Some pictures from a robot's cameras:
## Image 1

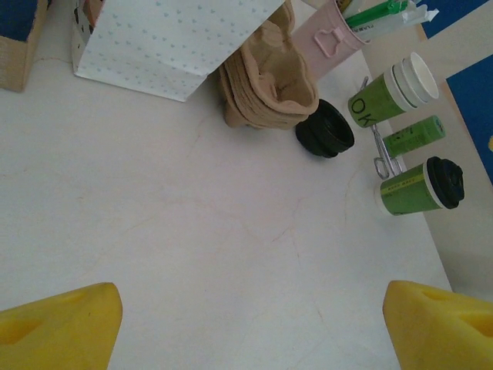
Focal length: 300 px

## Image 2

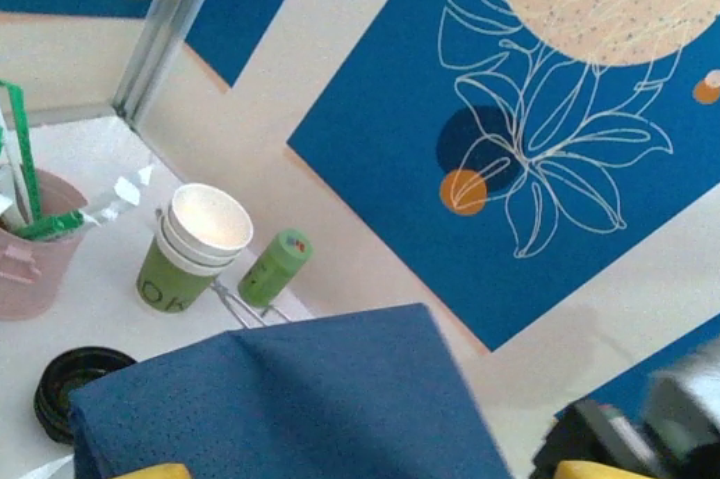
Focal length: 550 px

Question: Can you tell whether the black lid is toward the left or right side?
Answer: left

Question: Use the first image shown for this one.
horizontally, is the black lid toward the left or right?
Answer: right

